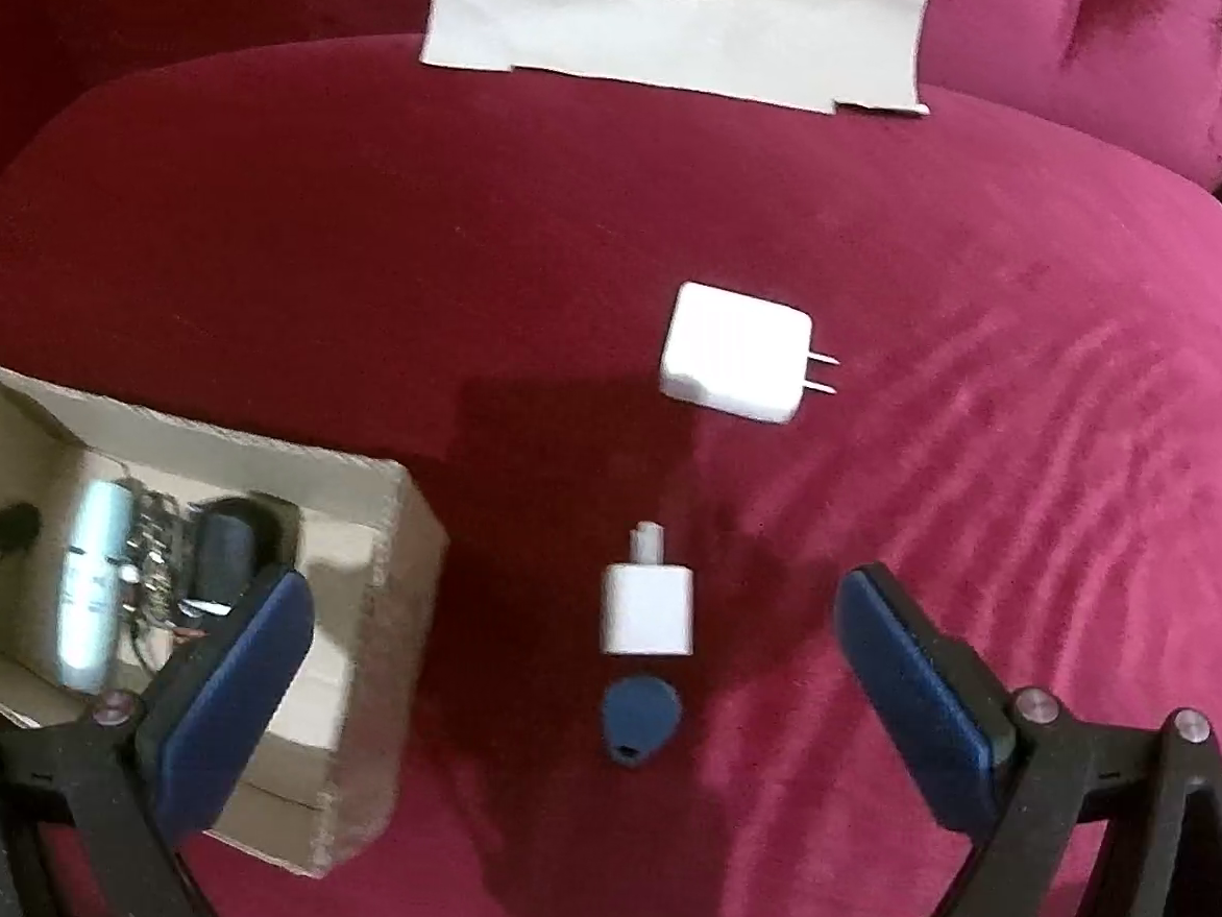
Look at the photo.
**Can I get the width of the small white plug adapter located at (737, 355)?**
About 5.4 centimetres.

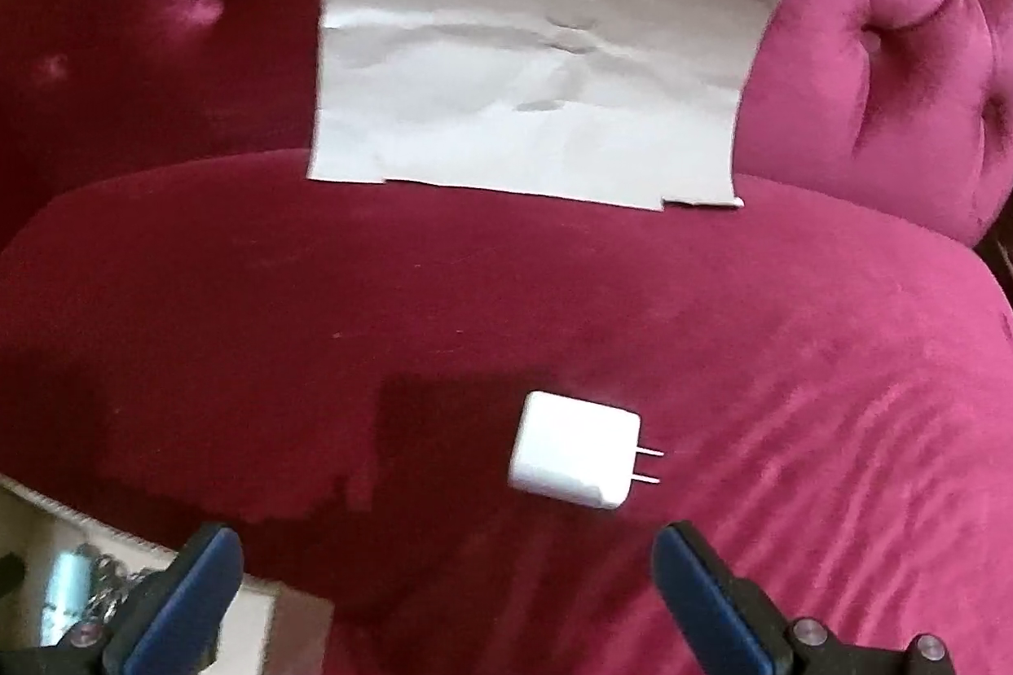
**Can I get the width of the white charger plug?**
About 5.3 centimetres.

